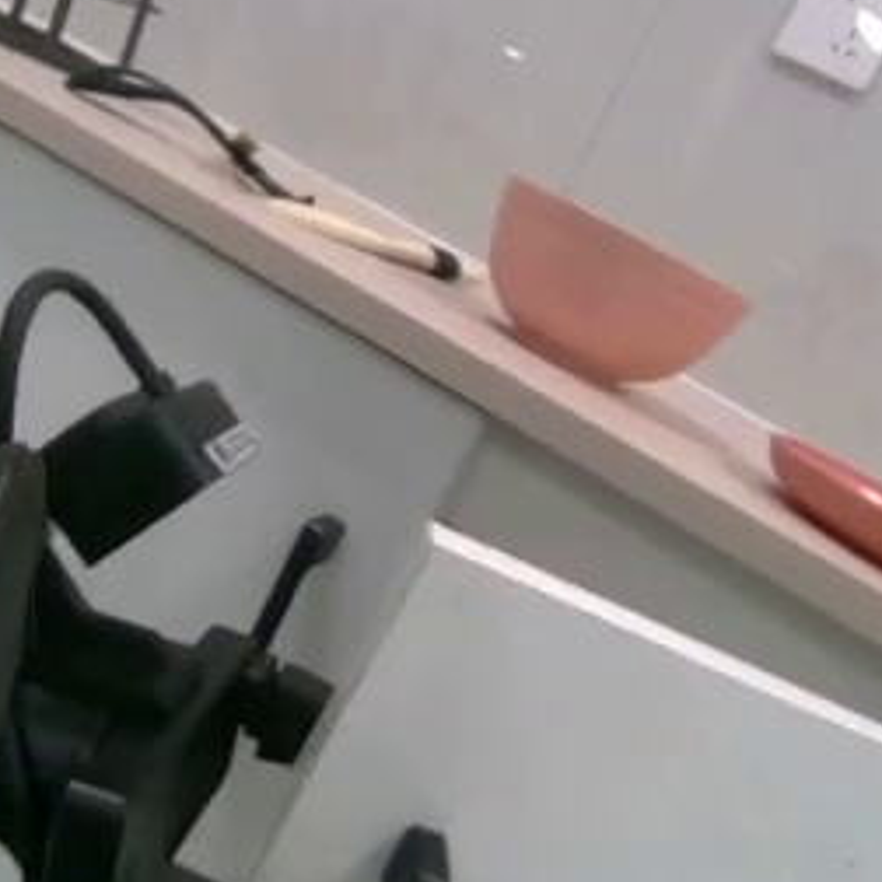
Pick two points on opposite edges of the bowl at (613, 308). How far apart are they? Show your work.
Real span: about 12.4 cm
Edge pixels: (491, 243), (700, 355)
Span in the image = sqrt((700 - 491)^2 + (355 - 243)^2) = 237 px
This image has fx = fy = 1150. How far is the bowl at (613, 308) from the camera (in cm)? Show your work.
Distance from the camera = focal length * real span / span in the image = 1150 * 12.4 / 237 = 60.2 cm
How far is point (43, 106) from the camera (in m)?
0.547
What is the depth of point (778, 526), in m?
0.452
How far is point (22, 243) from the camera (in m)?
0.575
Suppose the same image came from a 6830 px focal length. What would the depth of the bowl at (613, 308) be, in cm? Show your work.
Distance from the camera = focal length * real span / span in the image = 6830 * 12.4 / 237 = 357.4 cm
